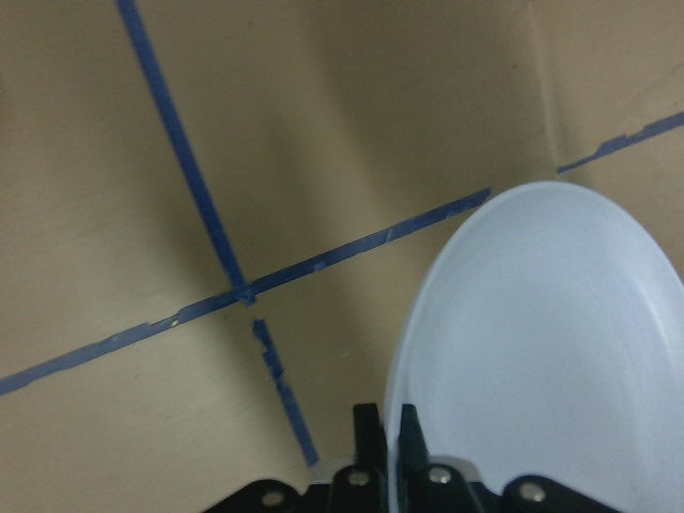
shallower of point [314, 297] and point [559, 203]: Point [559, 203].
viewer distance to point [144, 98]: 28.8 cm.
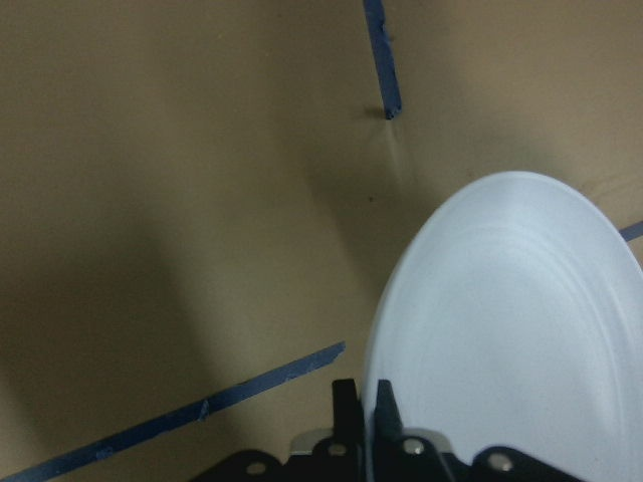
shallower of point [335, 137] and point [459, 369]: Point [459, 369].
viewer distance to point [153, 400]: 23.3 cm.
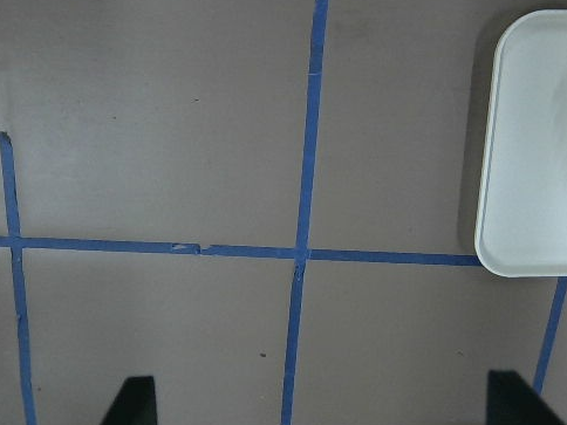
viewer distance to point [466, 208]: 46.6 cm.
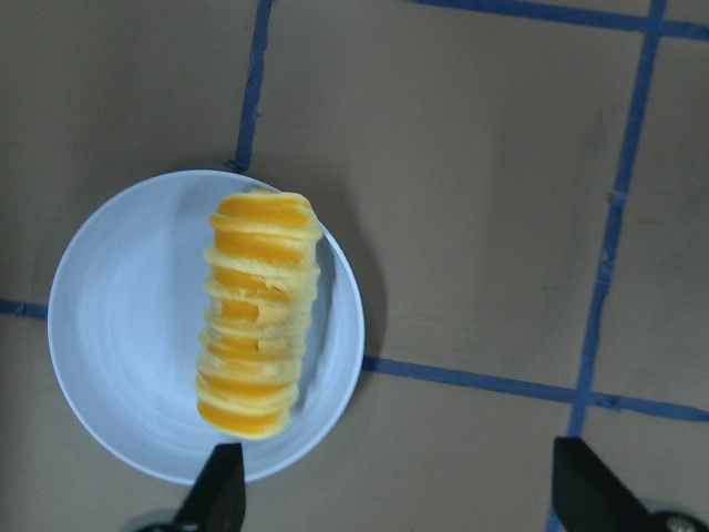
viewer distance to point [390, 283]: 33.7 cm.
